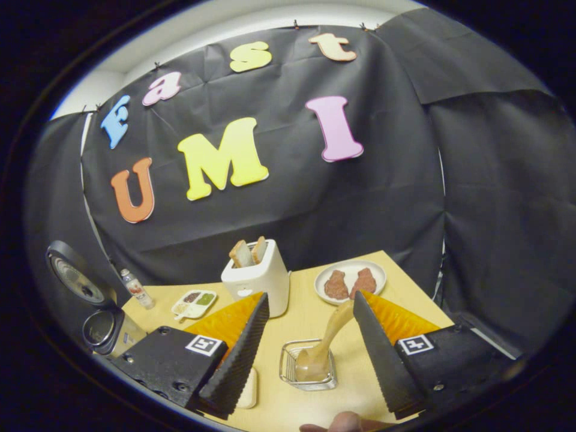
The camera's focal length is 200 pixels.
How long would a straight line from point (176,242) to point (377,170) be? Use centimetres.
I'd say 90.2 cm.

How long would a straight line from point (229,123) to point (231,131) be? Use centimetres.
I'd say 4.2 cm.

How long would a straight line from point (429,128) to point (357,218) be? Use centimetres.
I'd say 59.6 cm.

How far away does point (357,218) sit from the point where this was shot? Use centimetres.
It's about 73.0 cm away.

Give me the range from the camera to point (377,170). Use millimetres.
That's 689 mm.

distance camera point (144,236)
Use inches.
About 28.4 in from the camera.

